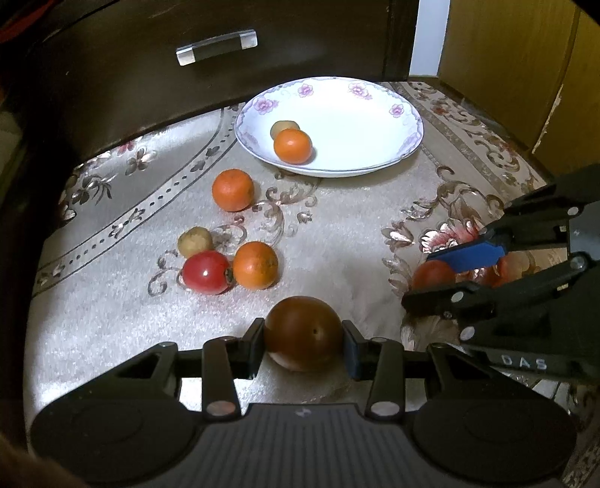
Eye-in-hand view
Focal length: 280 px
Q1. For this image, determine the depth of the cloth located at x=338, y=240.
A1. roughly 20.3 centimeters

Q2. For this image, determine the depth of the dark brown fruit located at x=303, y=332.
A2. roughly 12.1 centimeters

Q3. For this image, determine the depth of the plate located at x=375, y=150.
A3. roughly 24.4 centimeters

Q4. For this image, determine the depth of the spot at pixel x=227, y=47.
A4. roughly 22.9 centimeters

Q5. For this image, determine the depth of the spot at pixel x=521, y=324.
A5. roughly 7.6 centimeters

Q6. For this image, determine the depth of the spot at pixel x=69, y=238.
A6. roughly 21.8 centimeters

